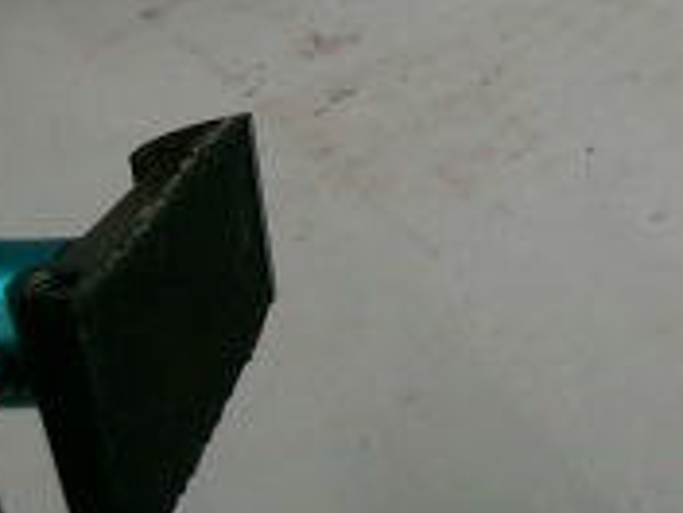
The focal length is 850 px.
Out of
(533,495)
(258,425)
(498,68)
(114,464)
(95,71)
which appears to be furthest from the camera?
(95,71)

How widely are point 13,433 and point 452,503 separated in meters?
0.103

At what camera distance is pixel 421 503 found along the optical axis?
6.89 inches

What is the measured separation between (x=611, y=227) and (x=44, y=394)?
164mm

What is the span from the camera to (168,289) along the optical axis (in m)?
0.089

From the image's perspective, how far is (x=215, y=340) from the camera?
98 mm

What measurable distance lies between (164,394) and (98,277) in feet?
0.050

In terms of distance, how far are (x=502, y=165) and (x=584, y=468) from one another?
0.311ft

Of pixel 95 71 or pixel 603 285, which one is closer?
pixel 603 285

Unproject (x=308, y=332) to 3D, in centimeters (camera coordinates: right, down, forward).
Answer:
(-0.7, 1.8, 21.1)

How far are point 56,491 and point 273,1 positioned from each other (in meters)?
0.190

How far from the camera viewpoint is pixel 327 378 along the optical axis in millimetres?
201

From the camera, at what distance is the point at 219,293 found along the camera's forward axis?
100 mm

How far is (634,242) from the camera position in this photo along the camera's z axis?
0.675ft

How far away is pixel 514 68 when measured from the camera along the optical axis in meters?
0.264

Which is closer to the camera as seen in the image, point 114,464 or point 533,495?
point 114,464

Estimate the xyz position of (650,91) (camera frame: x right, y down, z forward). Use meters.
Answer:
(0.093, -0.050, 0.243)

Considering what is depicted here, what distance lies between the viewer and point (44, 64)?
1.044ft

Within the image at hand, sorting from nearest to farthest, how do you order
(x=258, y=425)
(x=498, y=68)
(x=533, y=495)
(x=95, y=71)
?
(x=533, y=495), (x=258, y=425), (x=498, y=68), (x=95, y=71)

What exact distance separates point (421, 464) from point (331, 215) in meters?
0.080

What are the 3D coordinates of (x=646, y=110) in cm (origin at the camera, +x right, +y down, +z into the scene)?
(9.0, -4.3, 23.7)

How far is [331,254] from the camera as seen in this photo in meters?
0.226

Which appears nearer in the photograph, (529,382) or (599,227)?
(529,382)
